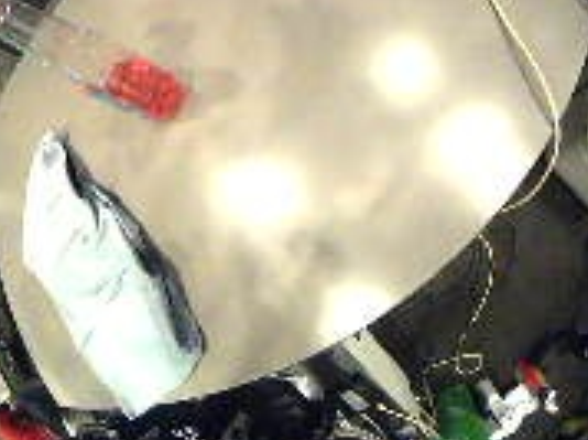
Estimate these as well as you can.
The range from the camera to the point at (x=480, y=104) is 19.0 cm.
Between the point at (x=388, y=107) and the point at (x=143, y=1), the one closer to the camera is the point at (x=388, y=107).
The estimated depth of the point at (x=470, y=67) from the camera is 18.7 cm.
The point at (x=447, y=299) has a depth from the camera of 86.6 cm.
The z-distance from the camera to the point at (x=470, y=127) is 19.6 cm.
